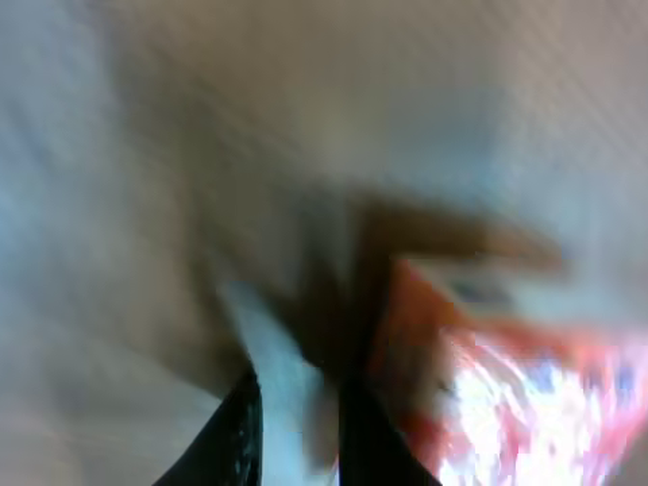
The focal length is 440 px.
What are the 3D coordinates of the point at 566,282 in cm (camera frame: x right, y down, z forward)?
(5.9, 1.0, 10.9)

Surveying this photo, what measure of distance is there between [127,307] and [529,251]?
8.7 cm

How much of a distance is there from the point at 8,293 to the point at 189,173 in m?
0.038

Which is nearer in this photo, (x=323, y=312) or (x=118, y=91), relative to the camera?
(x=118, y=91)

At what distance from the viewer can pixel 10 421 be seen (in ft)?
0.275

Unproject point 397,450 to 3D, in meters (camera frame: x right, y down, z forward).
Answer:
(0.011, 0.030, 0.064)

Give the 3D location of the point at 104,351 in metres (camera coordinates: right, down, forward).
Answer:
(-0.042, 0.021, 0.082)

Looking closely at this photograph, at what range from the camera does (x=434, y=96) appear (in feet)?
0.253

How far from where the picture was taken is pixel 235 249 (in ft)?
0.262

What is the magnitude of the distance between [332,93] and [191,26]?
24mm

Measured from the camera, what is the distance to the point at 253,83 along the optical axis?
2.65 inches

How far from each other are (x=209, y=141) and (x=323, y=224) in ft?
0.085

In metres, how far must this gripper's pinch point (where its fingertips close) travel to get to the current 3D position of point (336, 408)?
0.018

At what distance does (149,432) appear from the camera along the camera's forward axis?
0.095 m

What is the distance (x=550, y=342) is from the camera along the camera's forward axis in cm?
8.6

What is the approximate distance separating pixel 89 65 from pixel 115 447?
3.15 inches

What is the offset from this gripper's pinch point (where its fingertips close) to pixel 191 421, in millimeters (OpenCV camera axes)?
(-25, 7, 2)

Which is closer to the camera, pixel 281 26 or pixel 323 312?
pixel 281 26

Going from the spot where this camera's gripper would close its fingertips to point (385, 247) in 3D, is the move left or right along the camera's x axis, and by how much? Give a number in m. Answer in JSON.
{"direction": "right", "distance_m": 0.018}

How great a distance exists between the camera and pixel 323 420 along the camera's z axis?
11.0cm

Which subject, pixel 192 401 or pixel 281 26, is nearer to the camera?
pixel 281 26

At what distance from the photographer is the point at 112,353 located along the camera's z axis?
83 millimetres

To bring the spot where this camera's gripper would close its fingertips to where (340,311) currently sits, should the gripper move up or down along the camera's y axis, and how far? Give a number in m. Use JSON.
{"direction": "up", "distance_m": 0.019}

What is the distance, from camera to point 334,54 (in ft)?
0.226

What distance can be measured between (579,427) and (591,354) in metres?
0.016
